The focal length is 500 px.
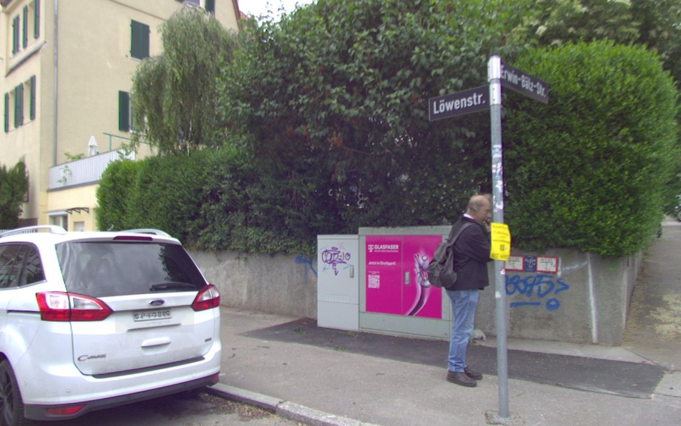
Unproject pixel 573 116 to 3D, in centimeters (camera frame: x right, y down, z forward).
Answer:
(275, -110, 624)

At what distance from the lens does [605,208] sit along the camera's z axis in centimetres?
617

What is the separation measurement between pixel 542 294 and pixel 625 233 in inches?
45.5

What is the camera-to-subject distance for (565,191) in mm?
6443

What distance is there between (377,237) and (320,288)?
165cm

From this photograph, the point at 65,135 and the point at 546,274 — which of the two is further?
the point at 65,135

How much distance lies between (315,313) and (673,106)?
5.56 m

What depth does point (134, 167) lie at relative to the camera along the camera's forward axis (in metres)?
12.4

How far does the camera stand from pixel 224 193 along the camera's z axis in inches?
387

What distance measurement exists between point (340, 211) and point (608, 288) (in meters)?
3.92

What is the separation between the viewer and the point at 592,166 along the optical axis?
6.25 m

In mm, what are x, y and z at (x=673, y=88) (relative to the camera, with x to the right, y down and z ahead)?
(3856, -1393, 6235)

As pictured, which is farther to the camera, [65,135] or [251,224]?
[65,135]

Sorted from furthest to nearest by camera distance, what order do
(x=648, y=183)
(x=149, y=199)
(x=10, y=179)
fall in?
(x=10, y=179), (x=149, y=199), (x=648, y=183)

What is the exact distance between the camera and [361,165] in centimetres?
763

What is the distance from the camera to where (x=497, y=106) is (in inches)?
170

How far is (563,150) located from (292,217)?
14.5 feet

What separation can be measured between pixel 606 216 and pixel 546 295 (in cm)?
115

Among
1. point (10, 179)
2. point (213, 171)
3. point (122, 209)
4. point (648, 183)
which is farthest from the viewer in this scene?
point (10, 179)

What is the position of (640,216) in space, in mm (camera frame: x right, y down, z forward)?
(3483, 56, 6140)

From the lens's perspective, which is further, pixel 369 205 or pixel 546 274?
pixel 369 205

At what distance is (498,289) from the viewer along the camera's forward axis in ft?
13.6

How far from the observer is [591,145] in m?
6.19
